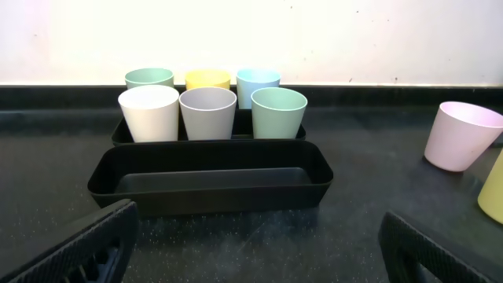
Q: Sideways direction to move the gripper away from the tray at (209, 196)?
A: right
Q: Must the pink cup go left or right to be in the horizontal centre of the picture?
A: left
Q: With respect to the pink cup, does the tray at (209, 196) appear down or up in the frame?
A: down
